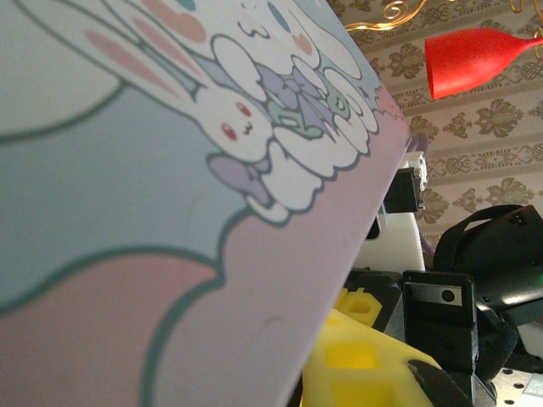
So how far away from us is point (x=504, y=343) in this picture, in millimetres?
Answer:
~220 millimetres.
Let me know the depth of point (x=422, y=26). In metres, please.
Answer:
~0.621 metres.
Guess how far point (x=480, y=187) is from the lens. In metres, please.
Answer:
~0.600 metres.
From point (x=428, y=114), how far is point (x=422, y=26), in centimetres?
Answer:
~16.6 centimetres.
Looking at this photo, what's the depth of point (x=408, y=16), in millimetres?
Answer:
~487 millimetres.
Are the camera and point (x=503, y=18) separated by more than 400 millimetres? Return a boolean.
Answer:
True
